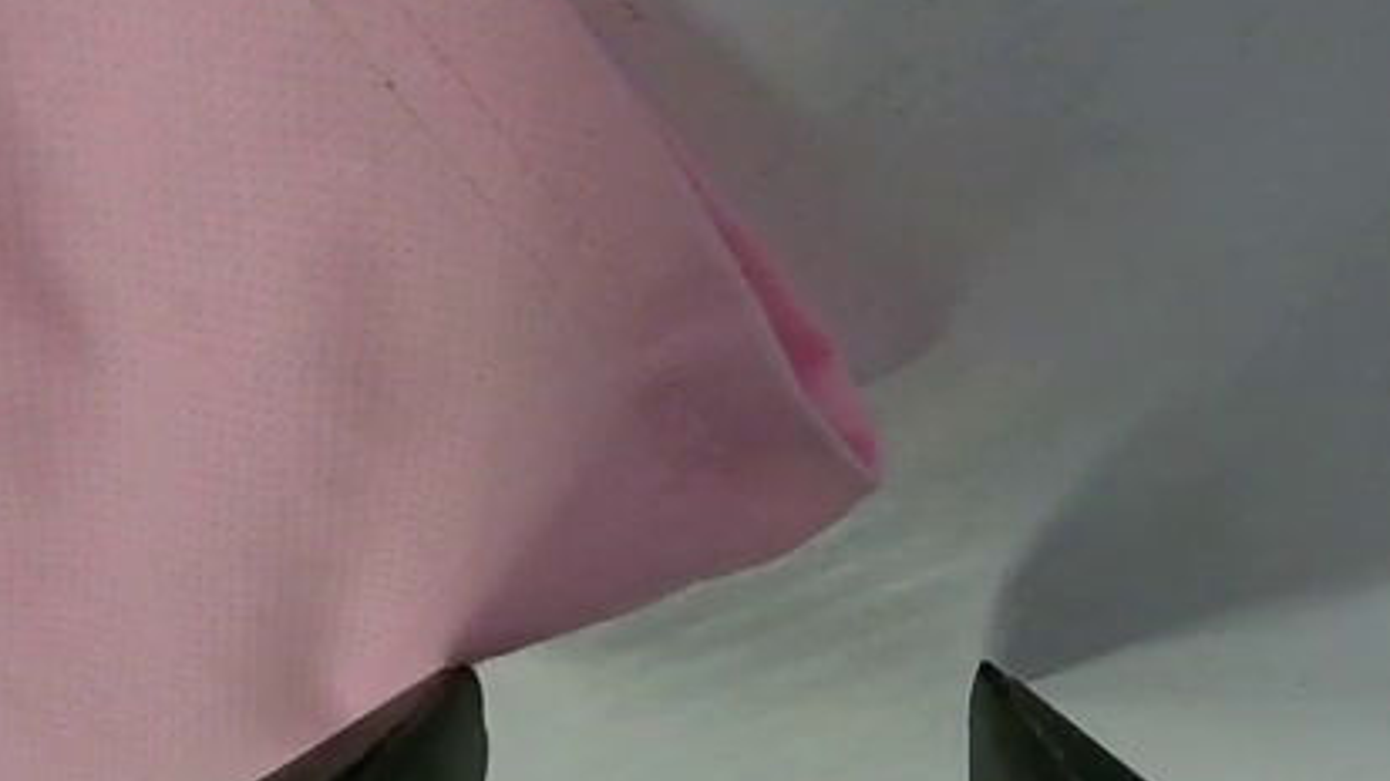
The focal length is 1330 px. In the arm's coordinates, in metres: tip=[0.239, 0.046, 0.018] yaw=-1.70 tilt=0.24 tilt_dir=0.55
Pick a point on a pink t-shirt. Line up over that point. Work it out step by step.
Pink t-shirt: pixel (213, 328)
Going straight down, the gripper lands at: (731, 665)
Gap right in the picture: about -0.051 m
Gap up in the picture: about 0.042 m
Picture right, in the arm's axes = (cos(yaw), sin(yaw)) = (cos(-1.70), sin(-1.70)) = (-0.129, -0.992)
Picture up, in the arm's axes = (-sin(yaw), cos(yaw)) = (0.992, -0.129)
Move = gap right * picture right + gap up * picture up = -0.051 * (-0.129, -0.992) + 0.042 * (0.992, -0.129) = (0.048, 0.045) m
Goal = tip + move = (0.239, 0.046) + (0.048, 0.045) = (0.287, 0.091) m
Length of the move = sqrt(0.048^2 + 0.045^2) = 0.066 m
Lined up already (within 0.02 m)? 0.066 >= 0.02, so no
